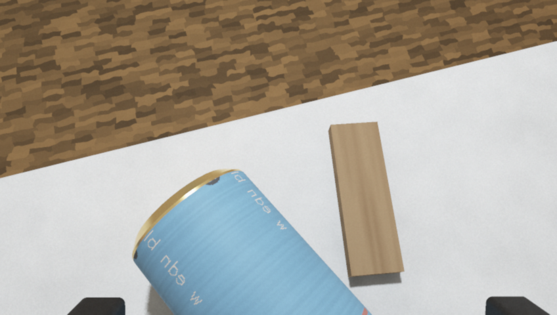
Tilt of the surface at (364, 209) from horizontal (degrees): 0
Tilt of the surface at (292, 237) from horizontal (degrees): 56
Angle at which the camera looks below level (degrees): 70
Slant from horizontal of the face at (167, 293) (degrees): 57
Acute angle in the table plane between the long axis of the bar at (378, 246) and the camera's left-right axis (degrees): 85
